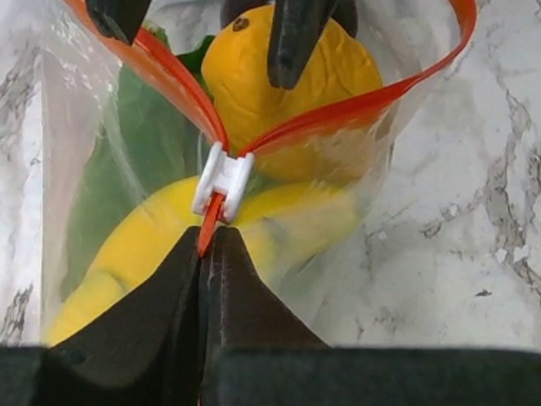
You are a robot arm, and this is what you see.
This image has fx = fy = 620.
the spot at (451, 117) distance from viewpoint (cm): 41.2
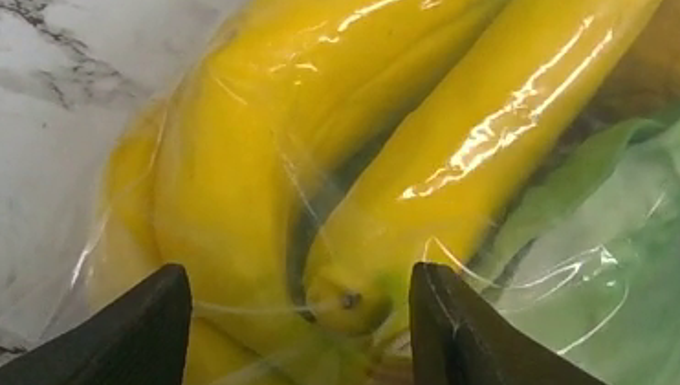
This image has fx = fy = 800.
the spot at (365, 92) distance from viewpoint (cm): 18.9
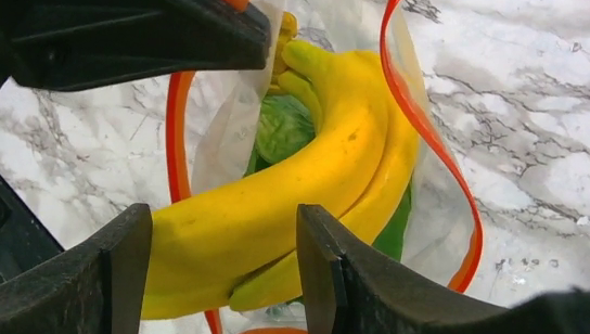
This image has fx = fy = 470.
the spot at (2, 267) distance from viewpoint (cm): 44.4
